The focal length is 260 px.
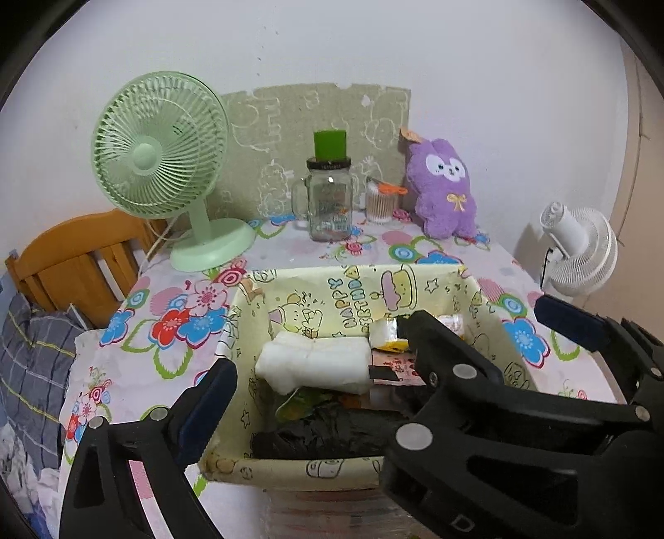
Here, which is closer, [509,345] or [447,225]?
[509,345]

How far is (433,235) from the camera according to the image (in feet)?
1.45

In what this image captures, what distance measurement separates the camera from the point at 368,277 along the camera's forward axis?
0.685 ft

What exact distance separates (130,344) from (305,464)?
0.31 m

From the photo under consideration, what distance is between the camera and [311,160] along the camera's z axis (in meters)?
0.37

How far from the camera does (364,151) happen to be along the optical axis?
0.47m

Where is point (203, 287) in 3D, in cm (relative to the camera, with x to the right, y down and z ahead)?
(-19.6, -0.3, 34.6)

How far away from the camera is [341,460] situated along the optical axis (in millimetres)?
97

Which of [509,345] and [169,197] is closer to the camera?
[509,345]

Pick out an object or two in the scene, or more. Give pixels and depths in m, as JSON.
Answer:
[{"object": "purple plush toy", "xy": [444, 195], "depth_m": 0.418}, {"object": "cotton-swab holder", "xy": [380, 203], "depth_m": 0.468}, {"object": "pale yellow fabric box", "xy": [332, 290], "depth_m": 0.212}, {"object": "green desk fan", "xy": [166, 166], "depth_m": 0.239}, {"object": "cartoon-print roll", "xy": [386, 334], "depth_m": 0.188}, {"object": "black plastic bag", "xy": [332, 431], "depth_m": 0.140}]

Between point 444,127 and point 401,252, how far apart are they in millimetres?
331

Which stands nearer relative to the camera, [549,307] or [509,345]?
[549,307]

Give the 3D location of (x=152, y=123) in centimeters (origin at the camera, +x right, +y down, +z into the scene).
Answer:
(-21.8, -19.8, 19.6)

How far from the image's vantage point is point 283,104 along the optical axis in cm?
39.1

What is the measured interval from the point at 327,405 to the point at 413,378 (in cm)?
6.4

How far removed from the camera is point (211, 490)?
0.14m

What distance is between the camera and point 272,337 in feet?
0.77
